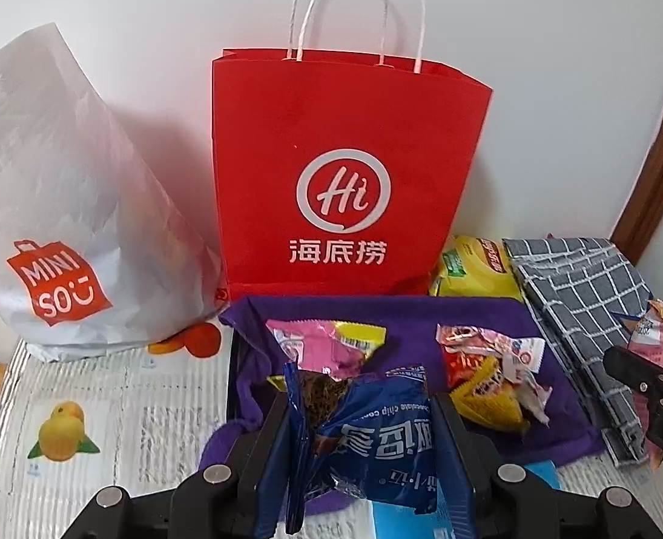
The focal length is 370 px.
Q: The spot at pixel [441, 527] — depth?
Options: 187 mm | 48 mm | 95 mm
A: 187 mm
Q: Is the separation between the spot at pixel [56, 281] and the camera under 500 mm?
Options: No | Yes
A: Yes
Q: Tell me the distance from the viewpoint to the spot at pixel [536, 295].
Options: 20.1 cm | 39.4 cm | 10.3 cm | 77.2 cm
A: 39.4 cm
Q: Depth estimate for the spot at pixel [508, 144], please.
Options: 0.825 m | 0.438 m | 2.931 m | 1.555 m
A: 0.438 m
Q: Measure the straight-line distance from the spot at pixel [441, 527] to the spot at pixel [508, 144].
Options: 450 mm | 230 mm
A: 450 mm
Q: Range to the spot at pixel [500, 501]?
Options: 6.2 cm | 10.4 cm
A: 6.2 cm
